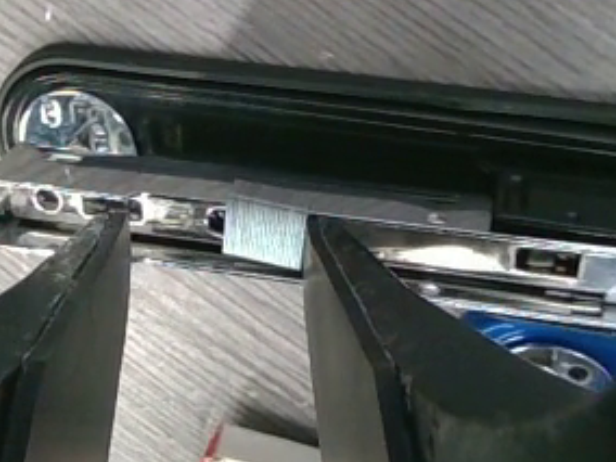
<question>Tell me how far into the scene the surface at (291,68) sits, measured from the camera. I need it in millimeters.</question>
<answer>The depth of the surface at (291,68) is 171 mm.</answer>
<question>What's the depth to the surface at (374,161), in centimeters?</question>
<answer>Looking through the camera, the surface at (374,161) is about 16.7 cm away.</answer>
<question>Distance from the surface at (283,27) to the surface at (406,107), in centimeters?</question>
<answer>As the crow flies, the surface at (406,107) to the surface at (283,27) is 2.9 cm.</answer>
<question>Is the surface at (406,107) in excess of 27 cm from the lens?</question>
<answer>no</answer>
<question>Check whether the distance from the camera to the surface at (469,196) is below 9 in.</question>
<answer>yes</answer>
